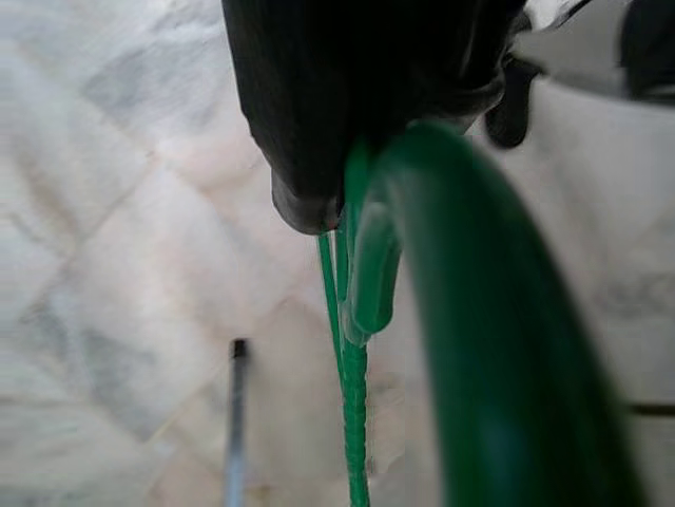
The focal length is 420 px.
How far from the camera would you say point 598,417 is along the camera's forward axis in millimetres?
47

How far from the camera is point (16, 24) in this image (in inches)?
21.82

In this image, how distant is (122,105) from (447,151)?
0.625m

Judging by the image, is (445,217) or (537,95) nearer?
(445,217)

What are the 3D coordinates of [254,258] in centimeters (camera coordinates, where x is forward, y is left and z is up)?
(61.7, 12.0, 0.4)

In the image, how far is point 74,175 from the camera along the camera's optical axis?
1.929 ft

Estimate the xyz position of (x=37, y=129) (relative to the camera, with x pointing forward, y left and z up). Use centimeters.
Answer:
(57.5, 41.1, 18.0)

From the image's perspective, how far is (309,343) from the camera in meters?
0.637

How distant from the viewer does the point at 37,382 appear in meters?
0.628

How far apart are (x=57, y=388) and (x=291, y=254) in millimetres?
408

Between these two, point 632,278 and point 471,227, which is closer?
point 471,227

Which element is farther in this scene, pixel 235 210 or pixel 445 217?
pixel 235 210

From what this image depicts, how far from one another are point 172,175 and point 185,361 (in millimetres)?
275

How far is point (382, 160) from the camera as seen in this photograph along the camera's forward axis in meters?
0.078

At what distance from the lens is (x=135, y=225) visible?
1.979 ft

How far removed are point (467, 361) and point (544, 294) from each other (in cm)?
1.4

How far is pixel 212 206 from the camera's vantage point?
23.77 inches

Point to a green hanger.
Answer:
[464, 318]
